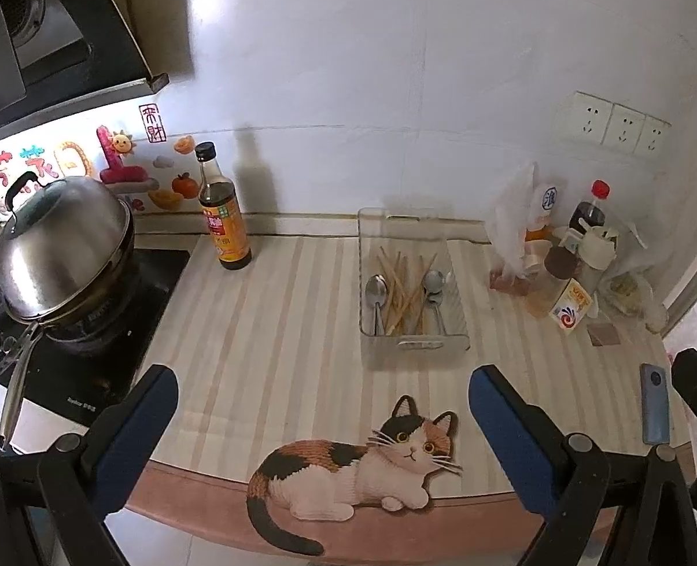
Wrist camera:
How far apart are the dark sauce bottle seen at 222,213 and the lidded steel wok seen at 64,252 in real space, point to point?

about 0.265 m

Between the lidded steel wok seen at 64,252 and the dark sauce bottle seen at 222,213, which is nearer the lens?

the lidded steel wok

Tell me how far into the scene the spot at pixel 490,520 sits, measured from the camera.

about 0.359 m

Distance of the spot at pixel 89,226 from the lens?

about 0.430 m

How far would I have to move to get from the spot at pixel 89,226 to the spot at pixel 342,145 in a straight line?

about 0.432 m

